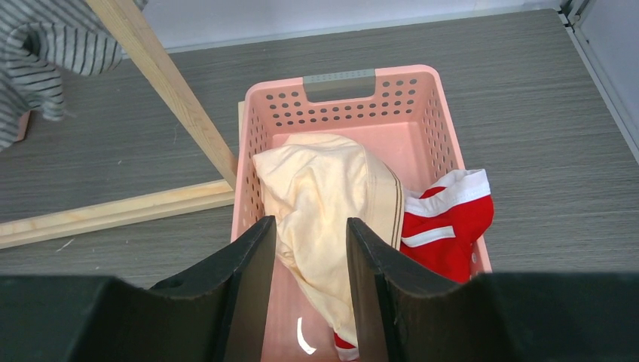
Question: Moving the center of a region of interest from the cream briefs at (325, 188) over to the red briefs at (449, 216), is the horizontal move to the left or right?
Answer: Right

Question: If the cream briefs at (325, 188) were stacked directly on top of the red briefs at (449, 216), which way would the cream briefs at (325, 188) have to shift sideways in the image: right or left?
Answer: Right

